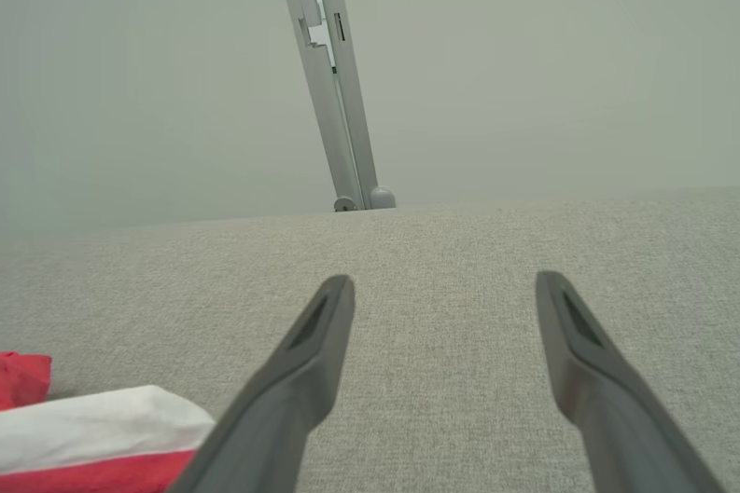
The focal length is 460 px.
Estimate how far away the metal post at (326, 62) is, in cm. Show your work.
True size ≈ 7.2 cm
Opposite edges: (303, 68), (353, 56)
Size in the image = √((353 - 303)² + (68 - 56)²) = 51 px
Distance = focal length × true size / size in the image = 460 × 7.2 / 51 = 64.9 cm
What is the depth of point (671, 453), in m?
0.064
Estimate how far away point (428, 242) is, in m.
0.352
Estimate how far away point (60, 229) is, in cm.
80.7
